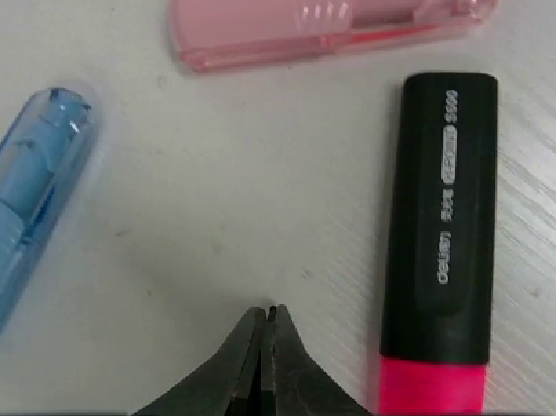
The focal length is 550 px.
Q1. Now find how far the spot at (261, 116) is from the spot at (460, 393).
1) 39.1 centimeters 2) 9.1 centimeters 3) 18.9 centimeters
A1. 2

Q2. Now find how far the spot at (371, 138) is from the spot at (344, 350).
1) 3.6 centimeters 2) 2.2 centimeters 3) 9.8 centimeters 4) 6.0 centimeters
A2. 4

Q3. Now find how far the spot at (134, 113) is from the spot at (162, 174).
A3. 2.0 centimeters.

